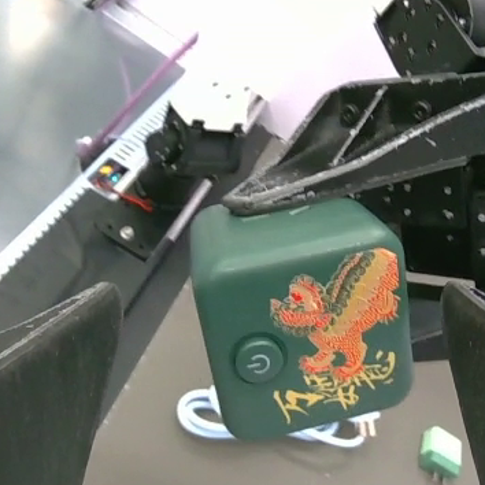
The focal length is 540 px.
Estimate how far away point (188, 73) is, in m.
0.54
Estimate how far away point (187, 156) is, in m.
0.55
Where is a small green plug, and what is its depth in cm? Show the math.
Pixel: (441, 454)
Edge pixels: (439, 428), (439, 478)
Size in the image = 478 − 428 = 50 px
Real size ≈ 5.6 cm
Depth = focal length × real size ÷ size in the image = 540 × 5.6 ÷ 50 = 60.5 cm
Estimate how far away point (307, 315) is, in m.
0.14
